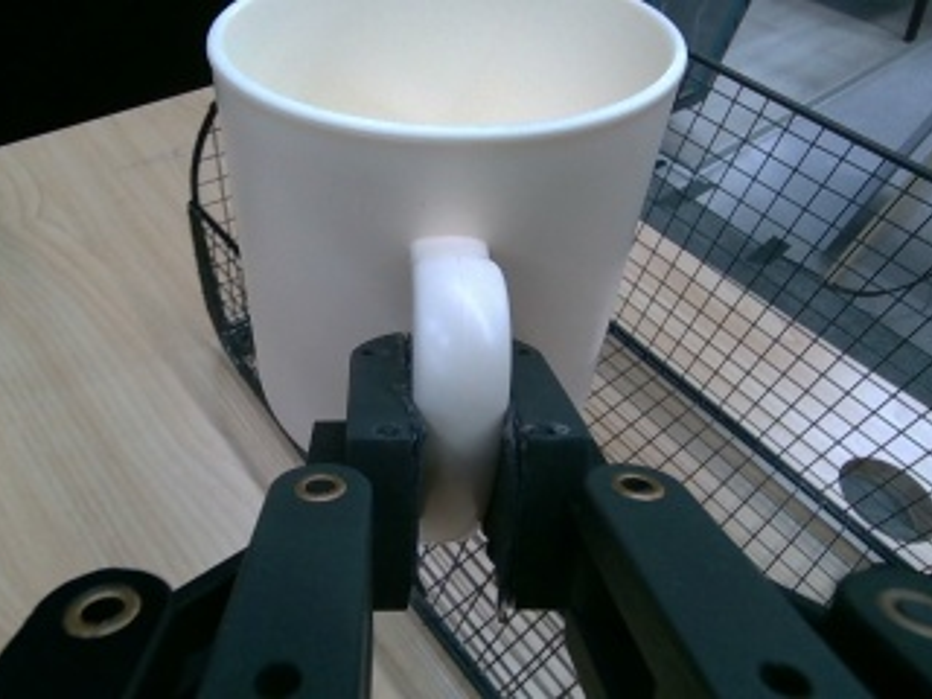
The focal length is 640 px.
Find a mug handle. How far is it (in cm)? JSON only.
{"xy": [461, 304], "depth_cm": 7.8}
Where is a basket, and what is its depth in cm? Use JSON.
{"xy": [799, 385], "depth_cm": 37.3}
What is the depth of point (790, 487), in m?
0.331
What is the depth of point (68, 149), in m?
0.468
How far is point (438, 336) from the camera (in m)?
0.078
